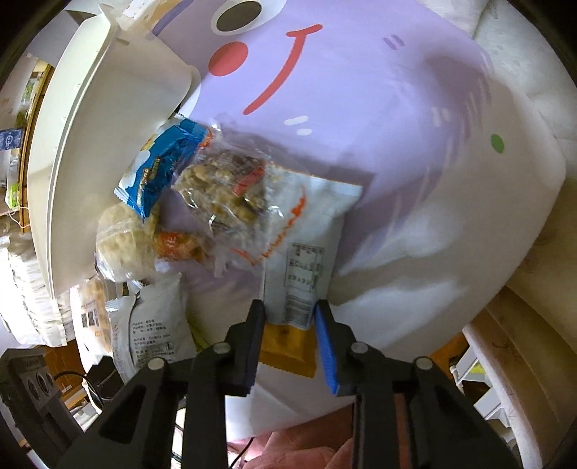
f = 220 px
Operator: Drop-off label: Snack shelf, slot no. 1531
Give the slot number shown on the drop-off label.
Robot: The slot number is 1531.
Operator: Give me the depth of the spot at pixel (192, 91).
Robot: 12.1 centimetres, roughly.
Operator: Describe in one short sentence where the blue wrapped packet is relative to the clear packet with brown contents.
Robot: The blue wrapped packet is next to the clear packet with brown contents.
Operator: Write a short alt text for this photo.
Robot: Gripper reaching for small packets on a cartoon-face surface
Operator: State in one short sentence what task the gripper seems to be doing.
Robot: The gripper seems to be picking up or placing a small packet among other wrapped items.
